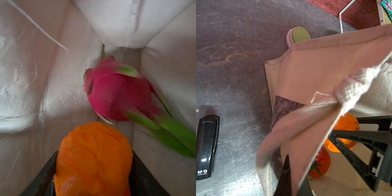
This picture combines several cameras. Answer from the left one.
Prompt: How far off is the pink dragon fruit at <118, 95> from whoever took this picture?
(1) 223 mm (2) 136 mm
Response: 2

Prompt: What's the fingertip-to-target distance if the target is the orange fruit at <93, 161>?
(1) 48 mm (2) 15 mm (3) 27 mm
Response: 3

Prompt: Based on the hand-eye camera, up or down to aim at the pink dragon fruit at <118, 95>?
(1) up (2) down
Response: 1

